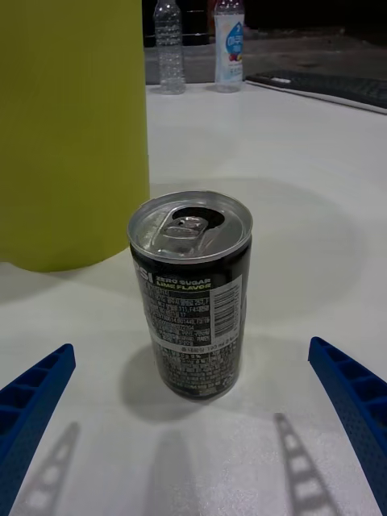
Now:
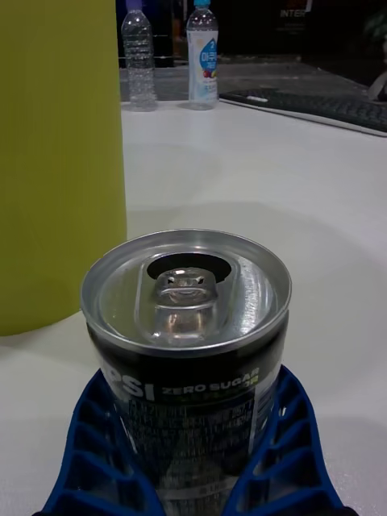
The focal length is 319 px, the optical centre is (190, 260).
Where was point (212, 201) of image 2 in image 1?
[224, 175]
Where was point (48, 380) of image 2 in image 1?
[88, 298]
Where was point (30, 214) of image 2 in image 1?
[77, 177]
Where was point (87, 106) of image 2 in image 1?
[118, 98]
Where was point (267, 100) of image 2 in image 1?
[290, 81]
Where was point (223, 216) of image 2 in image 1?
[232, 188]
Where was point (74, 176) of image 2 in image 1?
[108, 150]
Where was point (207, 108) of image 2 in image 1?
[232, 90]
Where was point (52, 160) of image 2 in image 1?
[93, 138]
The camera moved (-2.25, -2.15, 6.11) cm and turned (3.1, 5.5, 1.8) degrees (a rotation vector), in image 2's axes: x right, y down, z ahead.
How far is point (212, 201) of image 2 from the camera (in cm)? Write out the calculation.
In image 1: (224, 175)
Lens distortion: small
With the camera's turn undone = (224, 175) rotated by (-3.1, -5.5, -1.8) degrees = (191, 193)
Disparity in x = 191 − 212 = -21 px
Pixels from centre = 191 − 190 = 1 px
Depth = (focal length × move right − pixels from centre × move ahead) ÷ disparity = (319 × (-2.25) − 1 × 6.11) ÷ (-21) = (-717.75 − 6.11) ÷ (-21) = -723.86 ÷ (-21) = 34.5 cm
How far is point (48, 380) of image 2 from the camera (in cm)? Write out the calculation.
In image 1: (88, 298)
Lens distortion: small
With the camera's turn undone = (88, 298) rotated by (-3.1, -5.5, -1.8) degrees = (54, 321)
Disparity in y = 321 − 380 = -59 px
Pixels from centre = 321 − 260 = 61 px
Depth = (focal length × move down − pixels from centre × move ahead) ÷ disparity = (319 × (-2.15) − 61 × 6.11) ÷ (-59) = (-685.85 − 372.71) ÷ (-59) = -1058.56 ÷ (-59) = 17.9 cm
